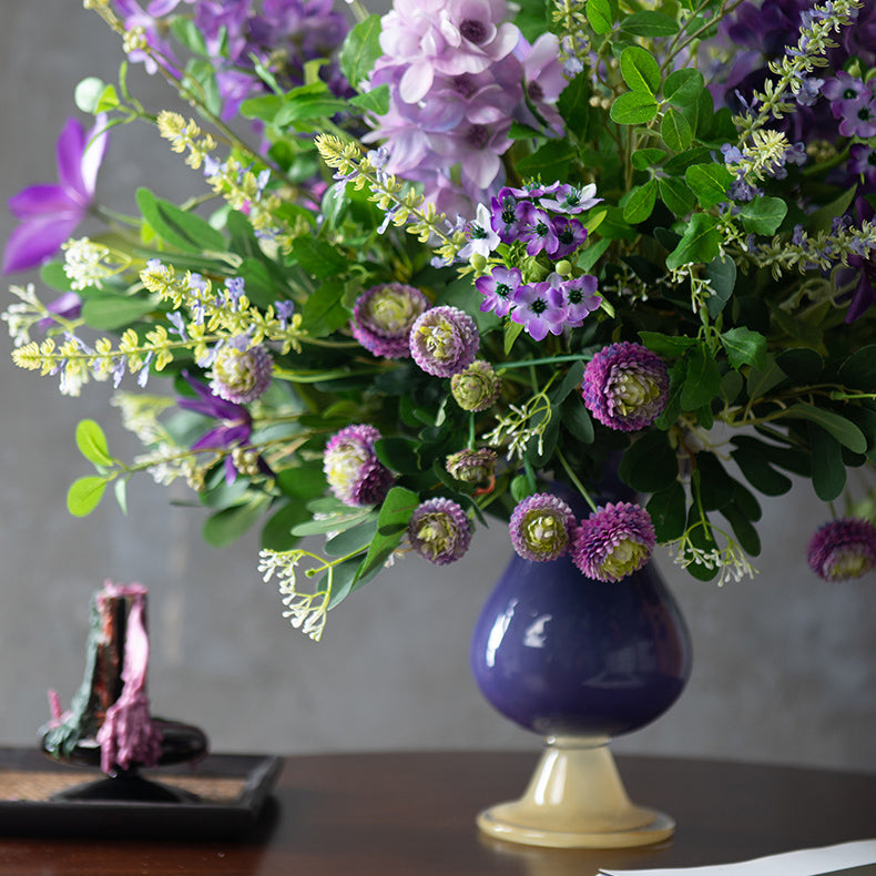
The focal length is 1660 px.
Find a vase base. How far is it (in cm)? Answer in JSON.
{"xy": [570, 838], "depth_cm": 106.7}
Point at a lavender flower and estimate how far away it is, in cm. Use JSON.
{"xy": [625, 386], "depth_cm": 92.7}
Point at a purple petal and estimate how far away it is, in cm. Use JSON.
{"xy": [71, 158], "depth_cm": 114.6}
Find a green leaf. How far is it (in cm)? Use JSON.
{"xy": [388, 528], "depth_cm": 95.8}
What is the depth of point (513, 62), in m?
1.007
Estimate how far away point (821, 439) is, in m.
1.002
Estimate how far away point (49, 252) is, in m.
1.152
